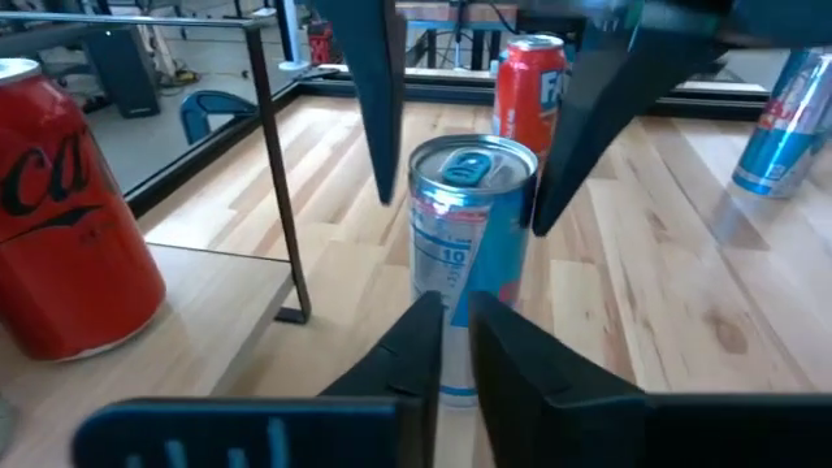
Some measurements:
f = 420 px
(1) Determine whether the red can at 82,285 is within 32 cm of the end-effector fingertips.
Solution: yes
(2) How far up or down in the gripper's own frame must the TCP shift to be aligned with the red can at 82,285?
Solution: down: 2.4 cm
